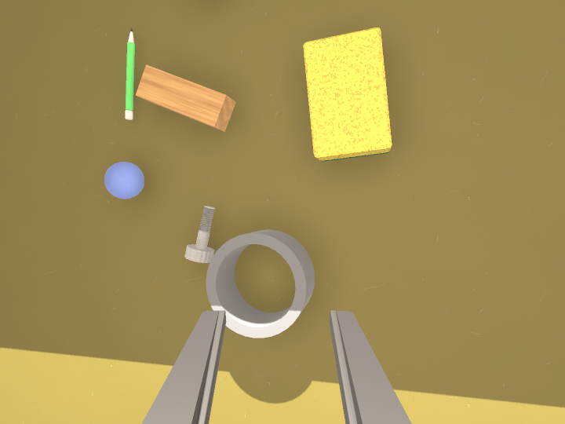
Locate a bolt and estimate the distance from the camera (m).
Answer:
(202, 246), 0.386 m

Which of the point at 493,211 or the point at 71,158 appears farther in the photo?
the point at 71,158

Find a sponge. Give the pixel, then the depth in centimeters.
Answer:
[348,96], 33.1 centimeters

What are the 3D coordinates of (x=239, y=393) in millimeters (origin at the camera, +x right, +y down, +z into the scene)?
(-45, 193, 400)

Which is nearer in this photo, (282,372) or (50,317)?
(282,372)

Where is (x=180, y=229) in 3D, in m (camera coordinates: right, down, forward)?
(-0.112, 0.019, 0.413)

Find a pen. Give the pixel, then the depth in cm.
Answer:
(129, 77), 41.5 cm

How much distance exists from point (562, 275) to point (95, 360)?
0.491m

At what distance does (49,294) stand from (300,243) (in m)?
0.317

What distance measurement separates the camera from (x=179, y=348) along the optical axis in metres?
0.416

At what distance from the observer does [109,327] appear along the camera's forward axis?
1.435 feet

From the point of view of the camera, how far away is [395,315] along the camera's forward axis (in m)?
0.360

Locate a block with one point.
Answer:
[186, 97]

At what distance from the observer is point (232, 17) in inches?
15.48

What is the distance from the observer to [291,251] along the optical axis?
334 millimetres

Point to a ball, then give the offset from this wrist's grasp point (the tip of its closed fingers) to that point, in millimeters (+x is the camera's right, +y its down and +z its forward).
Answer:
(124,180), offset (-161, -61, 284)

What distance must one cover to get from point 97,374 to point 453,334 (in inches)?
15.49

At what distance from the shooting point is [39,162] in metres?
0.456

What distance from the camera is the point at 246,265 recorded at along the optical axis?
39.5cm

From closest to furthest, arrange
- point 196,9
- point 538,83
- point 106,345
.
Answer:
point 538,83
point 196,9
point 106,345

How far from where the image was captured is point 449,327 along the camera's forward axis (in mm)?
349

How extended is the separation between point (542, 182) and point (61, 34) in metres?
0.532
